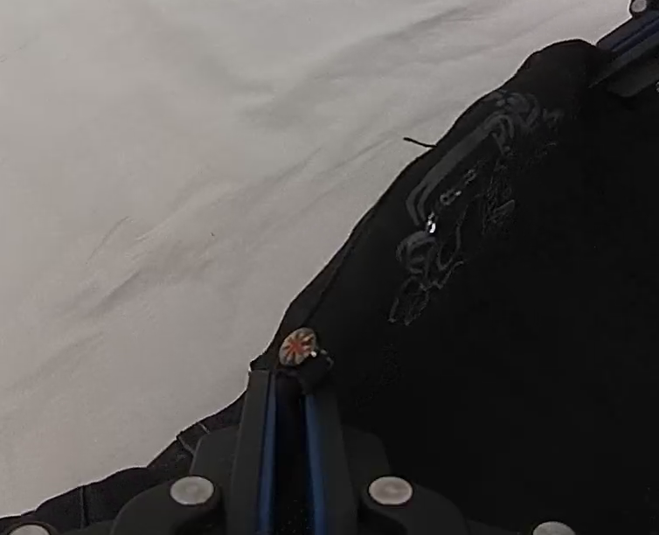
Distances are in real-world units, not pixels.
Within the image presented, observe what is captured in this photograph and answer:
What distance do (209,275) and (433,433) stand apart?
115mm

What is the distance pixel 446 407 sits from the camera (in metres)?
0.211

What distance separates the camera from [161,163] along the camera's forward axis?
0.853ft

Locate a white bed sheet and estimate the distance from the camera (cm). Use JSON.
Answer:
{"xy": [113, 79], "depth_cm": 29.3}

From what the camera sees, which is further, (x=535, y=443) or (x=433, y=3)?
(x=433, y=3)

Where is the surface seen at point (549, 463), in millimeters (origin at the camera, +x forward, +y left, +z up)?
(197, -90, -80)

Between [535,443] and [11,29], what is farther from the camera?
[11,29]

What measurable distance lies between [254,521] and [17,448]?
178 mm

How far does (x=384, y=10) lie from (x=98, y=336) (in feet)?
0.783

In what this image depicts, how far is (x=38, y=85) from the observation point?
0.989 ft

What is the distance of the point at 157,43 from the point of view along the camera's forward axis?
11.91 inches

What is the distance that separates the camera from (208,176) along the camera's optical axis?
0.829ft

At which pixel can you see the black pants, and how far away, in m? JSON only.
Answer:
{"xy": [593, 307], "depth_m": 0.223}

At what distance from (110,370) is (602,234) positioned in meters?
0.234

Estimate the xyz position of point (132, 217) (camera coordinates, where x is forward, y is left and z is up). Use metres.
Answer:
(0.247, 0.094, 0.024)

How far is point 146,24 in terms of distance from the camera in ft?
1.026

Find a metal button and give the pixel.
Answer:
(298, 346)

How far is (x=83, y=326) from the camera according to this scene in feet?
0.736

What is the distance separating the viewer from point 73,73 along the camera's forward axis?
0.301 meters
